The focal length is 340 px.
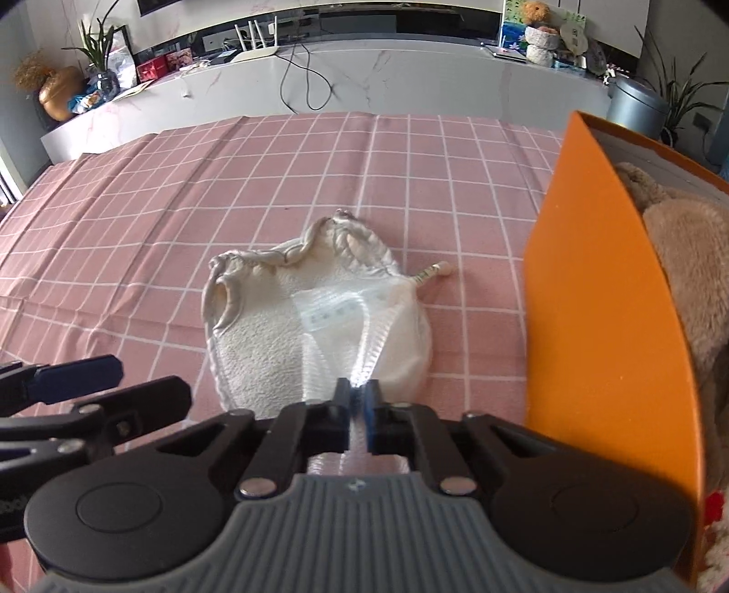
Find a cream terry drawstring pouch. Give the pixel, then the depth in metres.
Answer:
[260, 361], 0.165 metres

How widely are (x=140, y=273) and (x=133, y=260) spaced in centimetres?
2.3

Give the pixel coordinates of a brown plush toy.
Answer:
[684, 256]

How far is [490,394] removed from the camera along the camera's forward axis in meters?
0.169

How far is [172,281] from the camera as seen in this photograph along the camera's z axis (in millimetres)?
233

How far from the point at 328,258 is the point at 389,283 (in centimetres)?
5.1

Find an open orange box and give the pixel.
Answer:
(602,319)

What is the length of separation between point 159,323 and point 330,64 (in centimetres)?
127.0

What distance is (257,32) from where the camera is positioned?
3.573 ft

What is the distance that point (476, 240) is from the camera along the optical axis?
23.5cm

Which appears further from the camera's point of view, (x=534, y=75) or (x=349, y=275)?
(x=534, y=75)

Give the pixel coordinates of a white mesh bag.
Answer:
[401,347]

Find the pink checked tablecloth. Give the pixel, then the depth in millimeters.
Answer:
[319,183], 288 millimeters

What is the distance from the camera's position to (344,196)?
27.4cm

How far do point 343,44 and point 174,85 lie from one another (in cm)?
77.1

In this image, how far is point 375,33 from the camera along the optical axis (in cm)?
112.6

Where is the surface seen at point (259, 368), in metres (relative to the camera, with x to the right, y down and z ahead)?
(-0.049, 0.030, 0.161)

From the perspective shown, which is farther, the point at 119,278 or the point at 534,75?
the point at 534,75

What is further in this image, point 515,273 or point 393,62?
point 393,62

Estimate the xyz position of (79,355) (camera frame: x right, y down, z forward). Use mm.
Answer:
(-218, 37, 197)

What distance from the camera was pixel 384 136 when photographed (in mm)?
334

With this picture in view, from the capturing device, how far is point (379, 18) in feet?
3.497
